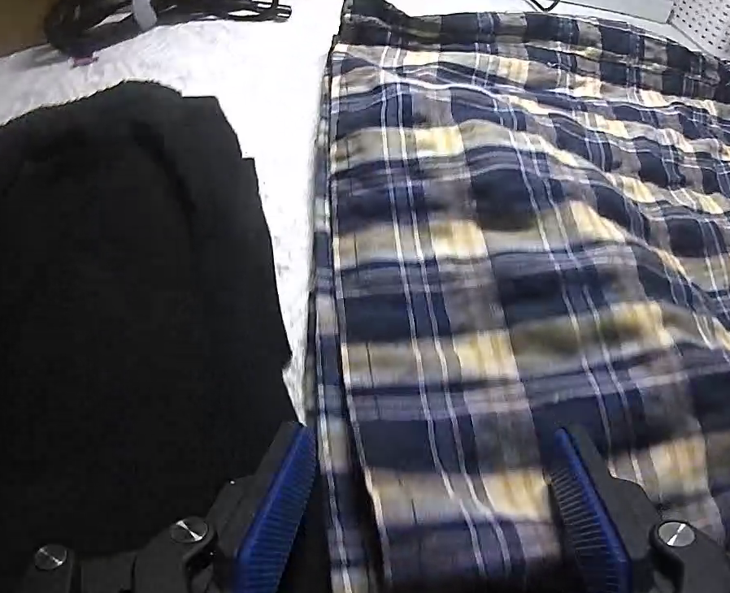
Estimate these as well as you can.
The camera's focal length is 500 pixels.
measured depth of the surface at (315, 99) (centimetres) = 22
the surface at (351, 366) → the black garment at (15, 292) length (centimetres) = 11
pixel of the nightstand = nightstand not found
